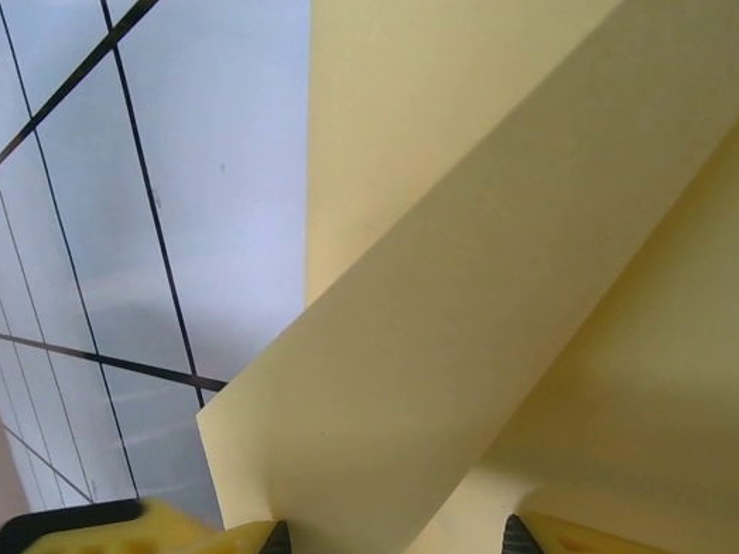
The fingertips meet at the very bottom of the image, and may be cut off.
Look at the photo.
Question: relative position of the paper seen at (500, 279) wrt fingertips in gripper coords
1. right by 0.013 m, down by 0.046 m, forward by 0.003 m 2. right by 0.013 m, up by 0.046 m, forward by 0.003 m
Answer: 2

